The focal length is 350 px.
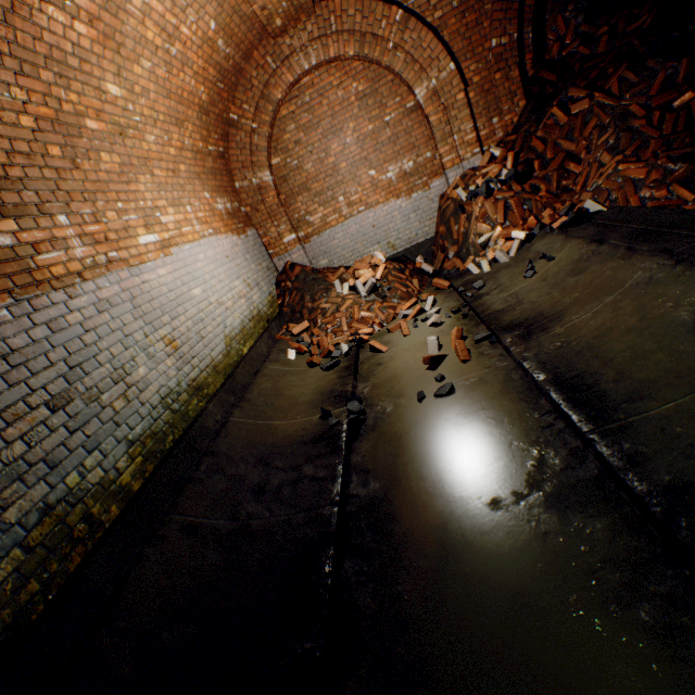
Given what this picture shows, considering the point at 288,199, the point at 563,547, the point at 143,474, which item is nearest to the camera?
the point at 563,547

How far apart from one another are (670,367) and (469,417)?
1311 millimetres

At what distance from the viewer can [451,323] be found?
4.63m

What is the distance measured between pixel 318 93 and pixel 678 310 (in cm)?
669

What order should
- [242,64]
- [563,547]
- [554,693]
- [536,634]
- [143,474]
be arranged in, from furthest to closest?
[242,64] > [143,474] > [563,547] > [536,634] > [554,693]

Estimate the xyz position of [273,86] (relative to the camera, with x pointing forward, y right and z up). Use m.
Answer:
(6.23, -1.33, 4.68)

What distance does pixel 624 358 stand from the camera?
2439 mm

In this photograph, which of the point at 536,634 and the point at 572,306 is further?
the point at 572,306

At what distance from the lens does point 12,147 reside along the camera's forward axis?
8.59 ft

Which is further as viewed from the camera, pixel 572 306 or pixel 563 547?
pixel 572 306

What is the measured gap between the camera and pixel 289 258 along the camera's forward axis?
734 centimetres

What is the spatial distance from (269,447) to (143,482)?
1.07m

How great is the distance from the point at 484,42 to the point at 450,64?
2.16 feet

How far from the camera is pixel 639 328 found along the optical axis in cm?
256

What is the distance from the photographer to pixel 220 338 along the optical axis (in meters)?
4.55

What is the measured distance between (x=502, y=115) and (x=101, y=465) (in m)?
7.65

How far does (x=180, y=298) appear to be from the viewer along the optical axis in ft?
13.4

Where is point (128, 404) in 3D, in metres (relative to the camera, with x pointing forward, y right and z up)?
(2.91, -1.83, -0.48)

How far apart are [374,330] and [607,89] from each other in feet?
15.4

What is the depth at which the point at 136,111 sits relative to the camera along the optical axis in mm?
3969

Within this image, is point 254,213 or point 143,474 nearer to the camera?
point 143,474

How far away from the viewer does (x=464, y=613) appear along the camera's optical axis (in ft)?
5.52

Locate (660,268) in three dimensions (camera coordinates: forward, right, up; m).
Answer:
(2.74, 2.47, 0.62)
